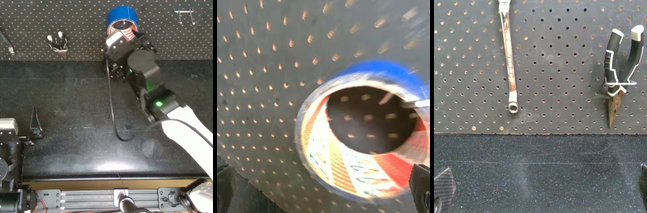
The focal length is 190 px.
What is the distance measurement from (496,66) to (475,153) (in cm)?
15.1

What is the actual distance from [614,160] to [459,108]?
0.283 metres

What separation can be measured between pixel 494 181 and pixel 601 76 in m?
0.236

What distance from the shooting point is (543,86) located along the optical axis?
329 mm

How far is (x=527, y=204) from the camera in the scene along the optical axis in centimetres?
24.2

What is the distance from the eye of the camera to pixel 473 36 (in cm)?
30.5

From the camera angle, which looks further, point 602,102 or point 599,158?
point 602,102

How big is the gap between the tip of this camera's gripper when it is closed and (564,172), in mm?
200

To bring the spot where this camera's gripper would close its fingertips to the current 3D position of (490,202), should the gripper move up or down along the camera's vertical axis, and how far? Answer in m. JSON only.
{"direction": "down", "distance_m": 0.088}

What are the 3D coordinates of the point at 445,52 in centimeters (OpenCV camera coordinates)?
(-15.6, -8.8, 31.6)

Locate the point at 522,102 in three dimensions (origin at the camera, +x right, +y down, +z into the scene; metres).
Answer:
(-0.031, -0.008, 0.341)

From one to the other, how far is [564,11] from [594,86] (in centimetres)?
12.6

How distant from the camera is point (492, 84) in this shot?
0.332 metres

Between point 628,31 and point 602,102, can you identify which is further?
point 602,102

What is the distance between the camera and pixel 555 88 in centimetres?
33.0

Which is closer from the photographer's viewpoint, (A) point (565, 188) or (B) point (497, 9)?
(A) point (565, 188)

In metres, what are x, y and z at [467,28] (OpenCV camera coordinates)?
(-0.115, -0.123, 0.301)

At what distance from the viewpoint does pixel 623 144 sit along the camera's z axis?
33.4cm

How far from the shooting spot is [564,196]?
0.820 ft

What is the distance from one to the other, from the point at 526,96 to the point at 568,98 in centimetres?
7.3

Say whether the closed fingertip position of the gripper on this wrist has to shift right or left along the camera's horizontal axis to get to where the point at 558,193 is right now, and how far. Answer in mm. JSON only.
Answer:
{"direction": "right", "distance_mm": 23}

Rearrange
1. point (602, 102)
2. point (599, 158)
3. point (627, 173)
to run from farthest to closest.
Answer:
point (602, 102)
point (599, 158)
point (627, 173)

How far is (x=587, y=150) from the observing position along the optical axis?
0.325 m

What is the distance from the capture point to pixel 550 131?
35.9 cm

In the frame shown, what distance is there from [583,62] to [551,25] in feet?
0.256

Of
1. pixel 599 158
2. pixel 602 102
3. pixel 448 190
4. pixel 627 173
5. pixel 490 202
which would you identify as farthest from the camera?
pixel 602 102

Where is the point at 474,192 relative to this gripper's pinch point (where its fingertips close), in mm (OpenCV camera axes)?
(-91, 81, 164)
